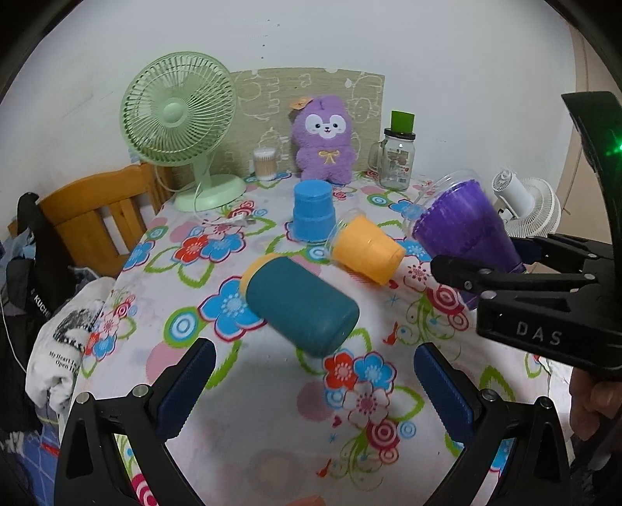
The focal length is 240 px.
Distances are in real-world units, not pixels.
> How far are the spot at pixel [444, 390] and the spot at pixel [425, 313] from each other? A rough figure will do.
20 centimeters
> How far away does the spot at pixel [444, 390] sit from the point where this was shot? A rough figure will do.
8 centimeters
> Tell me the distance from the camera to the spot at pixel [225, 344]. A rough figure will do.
23 centimeters
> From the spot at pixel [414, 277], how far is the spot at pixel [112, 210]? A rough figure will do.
78 centimeters
